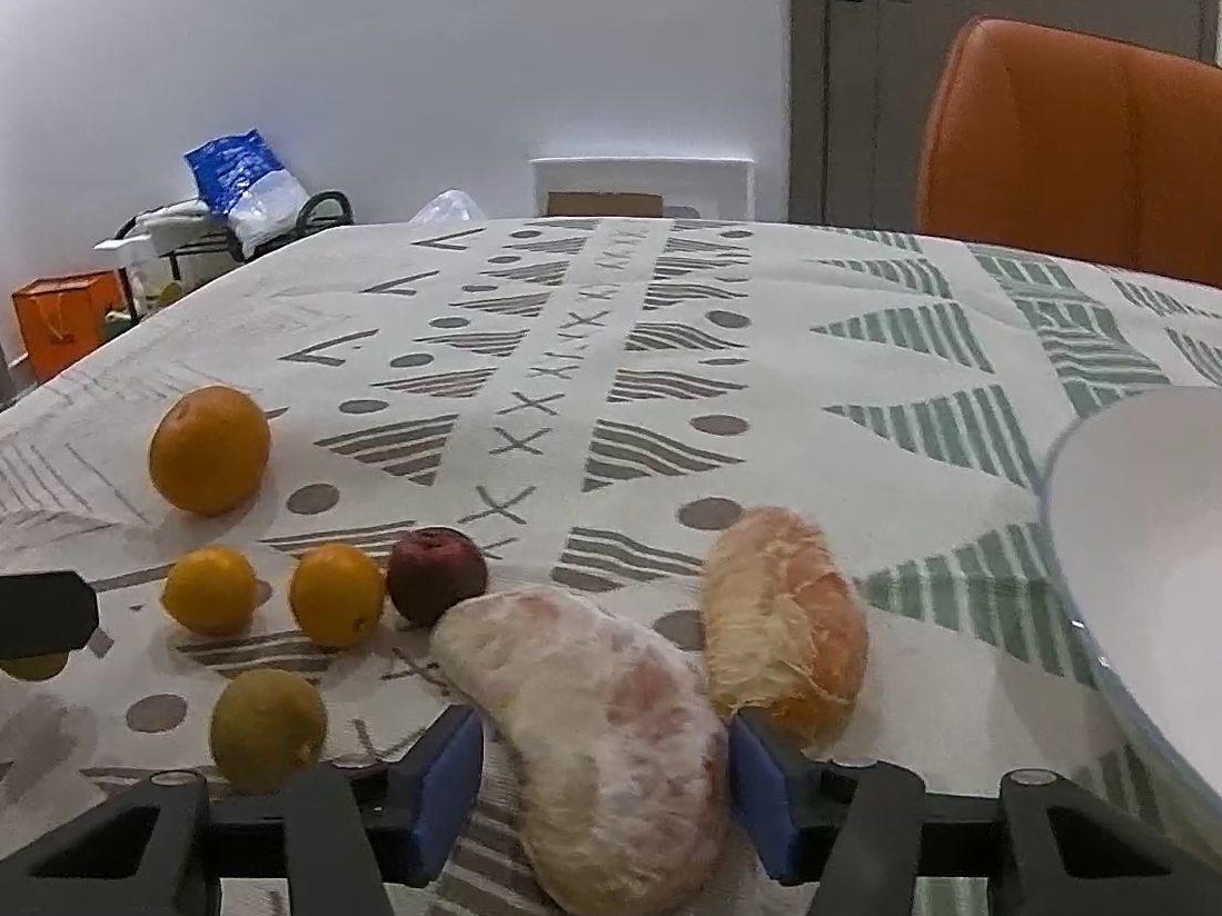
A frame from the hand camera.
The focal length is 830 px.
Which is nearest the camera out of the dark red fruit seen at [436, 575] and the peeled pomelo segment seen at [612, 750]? peeled pomelo segment
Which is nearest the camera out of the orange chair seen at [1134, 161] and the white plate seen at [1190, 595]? white plate
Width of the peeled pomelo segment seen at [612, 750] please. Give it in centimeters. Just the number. 3.4
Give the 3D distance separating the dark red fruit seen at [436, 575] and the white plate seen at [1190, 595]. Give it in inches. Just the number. 8.0
